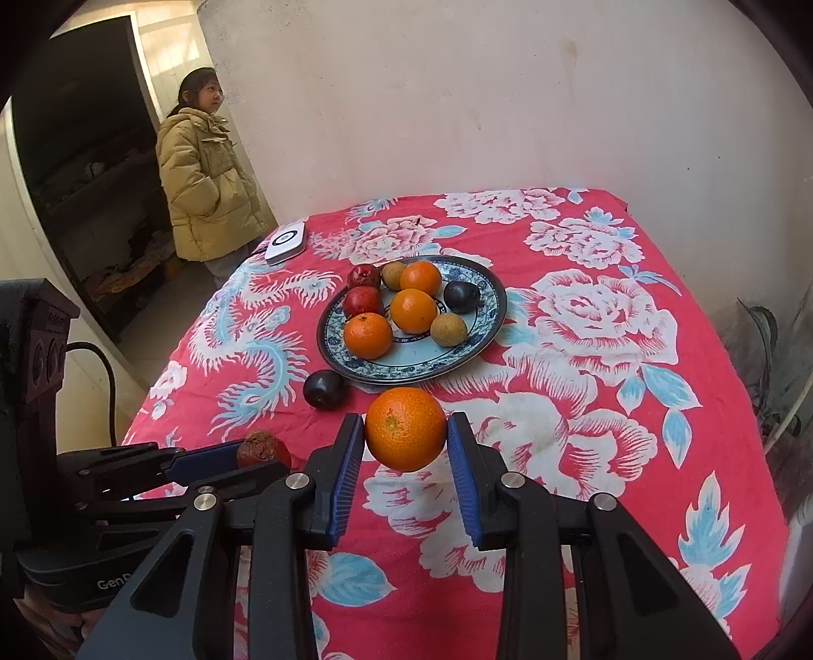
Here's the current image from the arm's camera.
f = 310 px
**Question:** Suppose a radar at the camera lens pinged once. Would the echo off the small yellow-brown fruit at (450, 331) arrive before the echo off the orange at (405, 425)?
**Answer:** no

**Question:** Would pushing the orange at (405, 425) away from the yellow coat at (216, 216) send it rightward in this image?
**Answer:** yes

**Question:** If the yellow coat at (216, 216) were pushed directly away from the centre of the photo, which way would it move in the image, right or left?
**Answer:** left

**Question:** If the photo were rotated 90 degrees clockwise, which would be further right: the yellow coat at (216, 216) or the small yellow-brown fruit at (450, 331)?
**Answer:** the yellow coat

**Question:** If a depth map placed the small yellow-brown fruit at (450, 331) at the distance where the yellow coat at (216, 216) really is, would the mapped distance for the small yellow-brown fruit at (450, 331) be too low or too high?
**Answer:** too high

